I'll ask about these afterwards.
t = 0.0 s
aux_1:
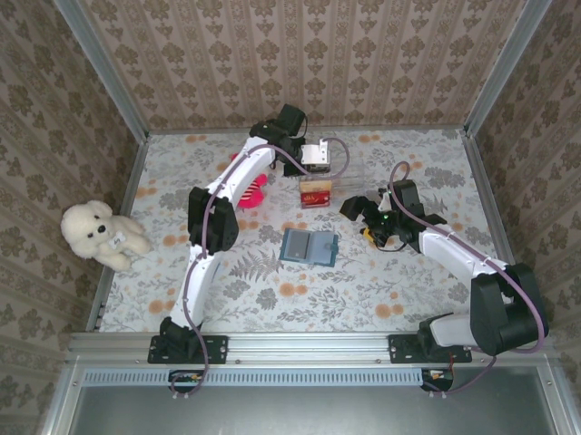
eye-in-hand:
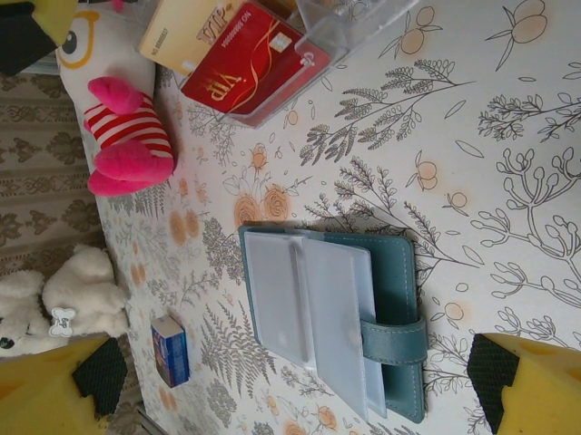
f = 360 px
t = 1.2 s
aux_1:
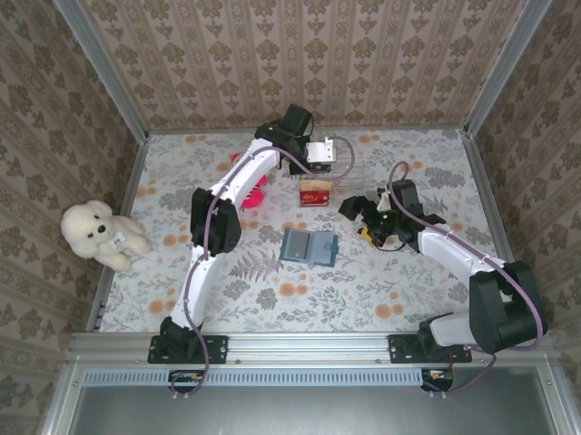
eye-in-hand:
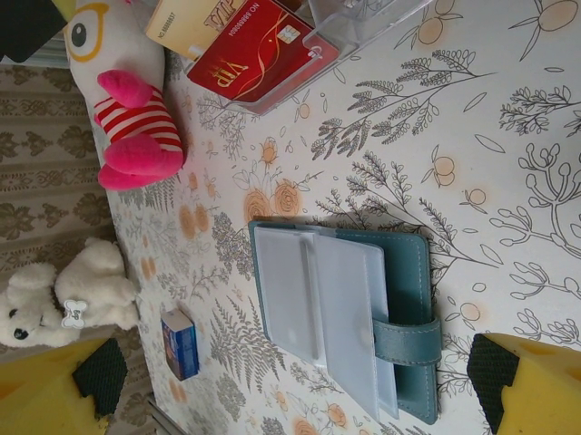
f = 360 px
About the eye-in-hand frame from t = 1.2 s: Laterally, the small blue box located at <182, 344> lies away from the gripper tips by 13.7 cm left.
